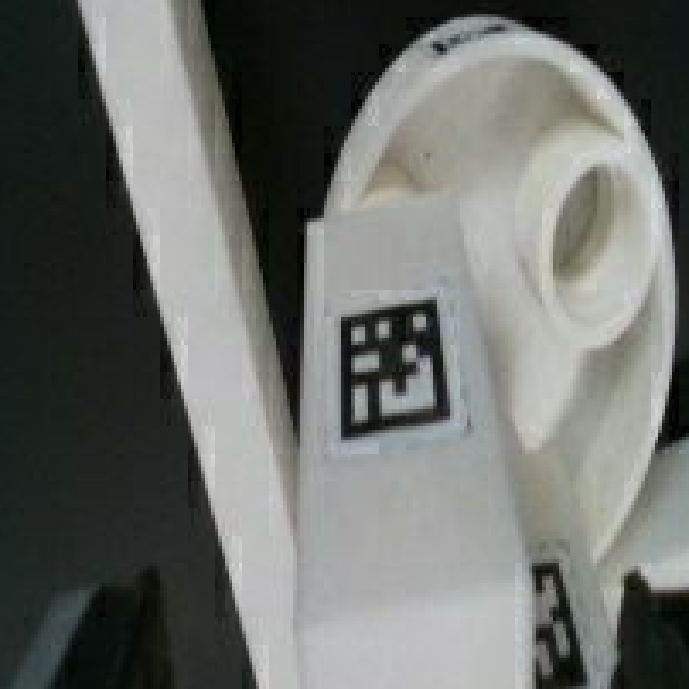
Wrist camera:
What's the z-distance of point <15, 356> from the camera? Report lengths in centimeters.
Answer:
Its depth is about 17.8 centimeters.
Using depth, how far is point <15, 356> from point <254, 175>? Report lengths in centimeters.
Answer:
Around 8.6 centimeters, point to point.
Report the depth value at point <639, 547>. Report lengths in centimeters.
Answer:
Roughly 17.5 centimeters.
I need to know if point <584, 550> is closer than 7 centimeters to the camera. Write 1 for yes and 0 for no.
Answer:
0
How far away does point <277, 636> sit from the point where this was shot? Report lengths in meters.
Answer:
I'd estimate 0.168 meters.
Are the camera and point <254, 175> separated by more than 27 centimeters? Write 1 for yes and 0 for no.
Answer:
0
